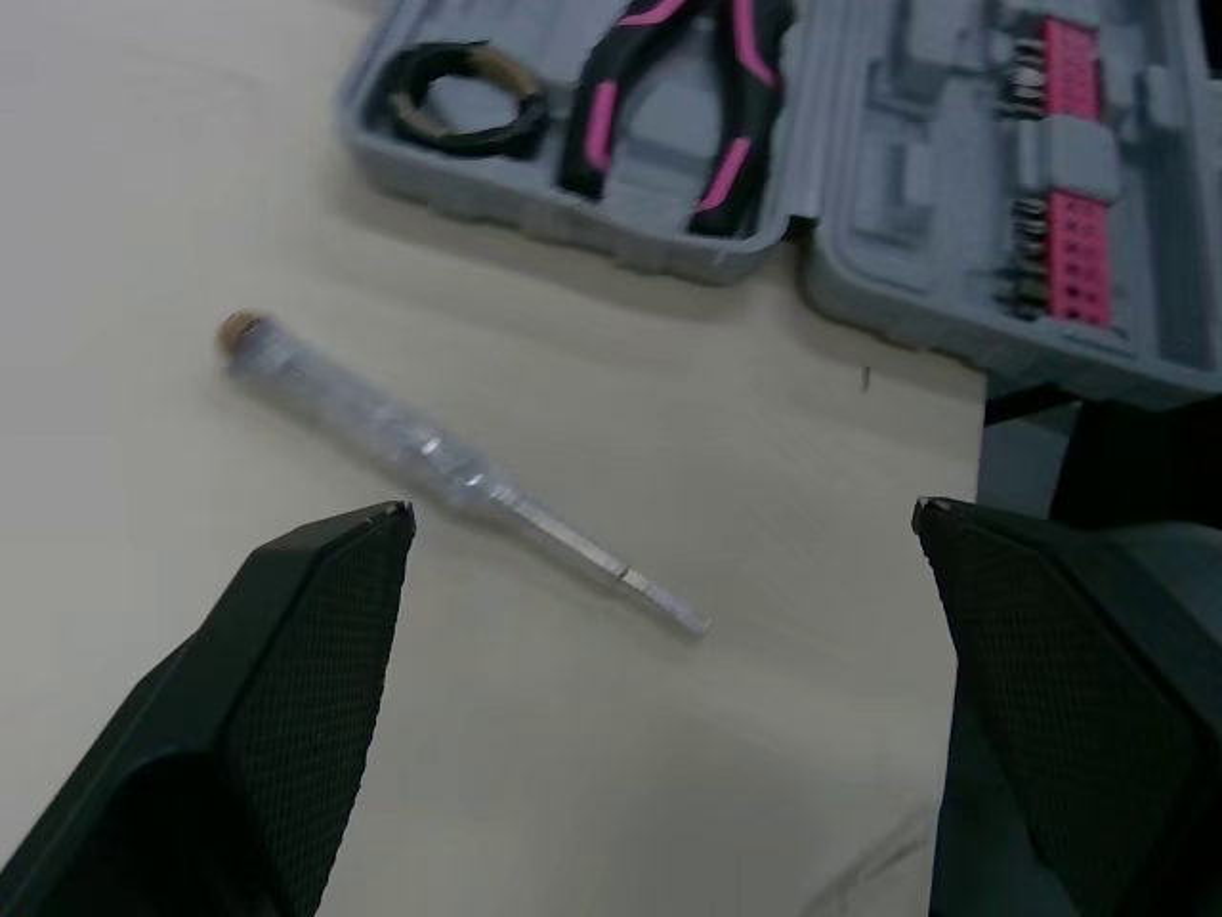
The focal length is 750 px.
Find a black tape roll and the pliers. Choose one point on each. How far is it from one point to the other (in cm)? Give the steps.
Black tape roll: at (396, 100), depth ≈ 19.7 cm
Pliers: at (753, 27), depth ≈ 22.5 cm
Gap across the image ≈ 10.6 cm
Depth gap = 22.5 - 19.7 = 2.8 cm
Distance = sqrt(gap across the image^2 + depth gap^2) = sqrt(10.6^2 + 2.8^2) = 11.0 cm
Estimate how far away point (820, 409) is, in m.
0.195
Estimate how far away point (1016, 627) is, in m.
0.079
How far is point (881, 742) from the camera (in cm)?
16.6
